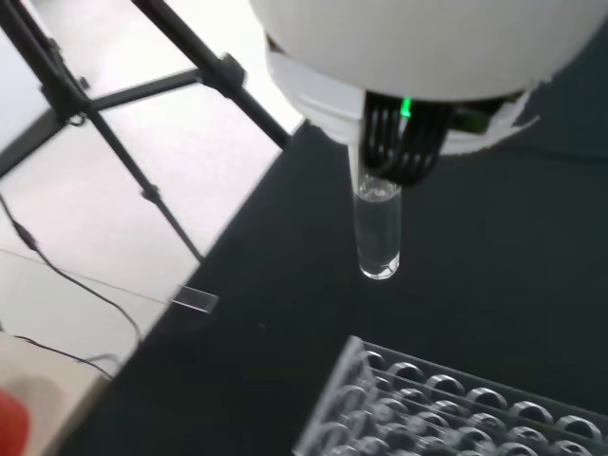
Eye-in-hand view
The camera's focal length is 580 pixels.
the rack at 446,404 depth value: 39 cm
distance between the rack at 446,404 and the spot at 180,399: 20 cm
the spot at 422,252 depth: 50 cm
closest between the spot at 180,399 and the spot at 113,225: The spot at 180,399
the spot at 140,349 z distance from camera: 49 cm
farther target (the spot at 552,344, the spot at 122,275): The spot at 122,275
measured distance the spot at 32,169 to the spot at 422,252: 178 cm
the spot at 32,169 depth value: 195 cm
